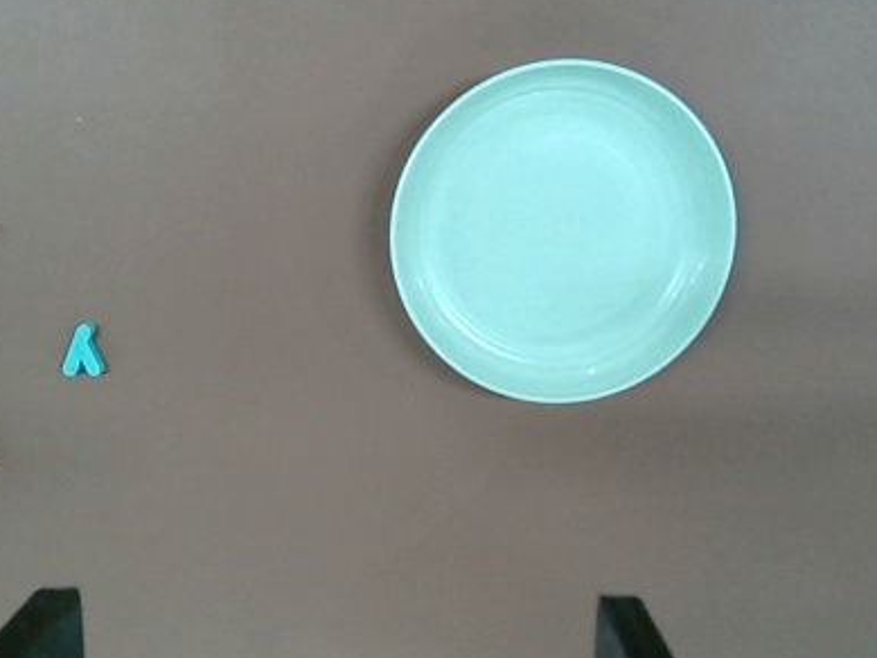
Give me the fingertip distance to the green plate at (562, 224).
The green plate at (562, 224) is 38.6 cm away.
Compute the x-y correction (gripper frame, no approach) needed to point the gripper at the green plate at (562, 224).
It's 10.8 cm to the right and 6.1 cm up in the gripper's frame.
